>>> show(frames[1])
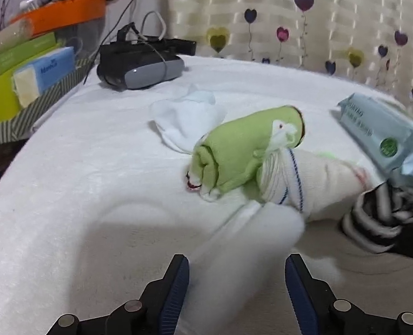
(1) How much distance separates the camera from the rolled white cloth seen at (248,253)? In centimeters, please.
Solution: 12.2 centimetres
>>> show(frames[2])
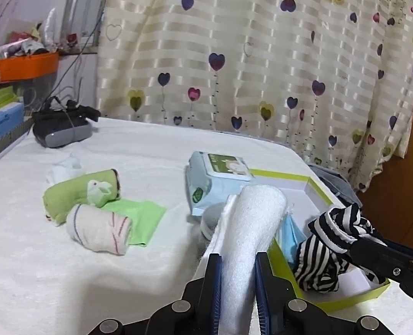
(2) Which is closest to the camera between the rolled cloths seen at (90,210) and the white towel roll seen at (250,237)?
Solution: The white towel roll
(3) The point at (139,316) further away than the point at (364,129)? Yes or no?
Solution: No
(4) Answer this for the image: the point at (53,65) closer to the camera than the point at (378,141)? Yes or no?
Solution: Yes
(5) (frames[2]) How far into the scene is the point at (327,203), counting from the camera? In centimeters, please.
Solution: 38.8 centimetres
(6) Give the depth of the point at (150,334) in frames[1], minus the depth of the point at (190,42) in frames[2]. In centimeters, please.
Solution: -65.2 centimetres
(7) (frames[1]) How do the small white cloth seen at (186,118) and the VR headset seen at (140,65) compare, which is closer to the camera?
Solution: The small white cloth
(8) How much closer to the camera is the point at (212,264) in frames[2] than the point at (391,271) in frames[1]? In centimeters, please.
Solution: 2.1 centimetres
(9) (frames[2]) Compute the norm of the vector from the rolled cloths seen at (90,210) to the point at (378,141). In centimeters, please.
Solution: 110.5 centimetres
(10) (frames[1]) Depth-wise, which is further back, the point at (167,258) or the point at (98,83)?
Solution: The point at (98,83)
